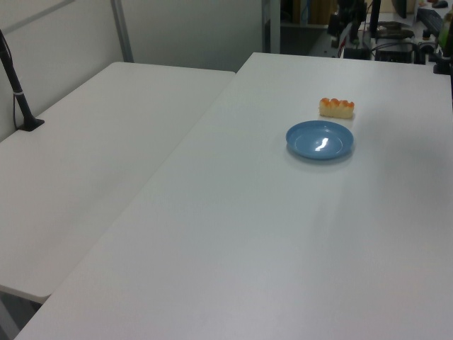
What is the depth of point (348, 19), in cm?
119.4
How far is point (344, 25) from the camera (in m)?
1.196
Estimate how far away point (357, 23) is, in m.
1.247
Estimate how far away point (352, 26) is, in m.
1.272
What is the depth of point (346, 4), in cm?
116.4
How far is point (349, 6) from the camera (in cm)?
116.3
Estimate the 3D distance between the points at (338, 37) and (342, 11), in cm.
6.8
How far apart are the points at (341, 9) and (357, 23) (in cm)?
9.8
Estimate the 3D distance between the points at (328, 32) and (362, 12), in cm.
13.6
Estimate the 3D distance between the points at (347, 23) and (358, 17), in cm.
5.5
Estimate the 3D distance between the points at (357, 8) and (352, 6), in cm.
6.1
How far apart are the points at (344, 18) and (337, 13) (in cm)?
3.2
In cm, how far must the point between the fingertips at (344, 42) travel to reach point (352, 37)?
4.3
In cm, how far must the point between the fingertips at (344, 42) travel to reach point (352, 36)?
4.3
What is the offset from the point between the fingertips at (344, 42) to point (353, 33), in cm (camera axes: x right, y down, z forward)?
3.1, -2.9, 1.3
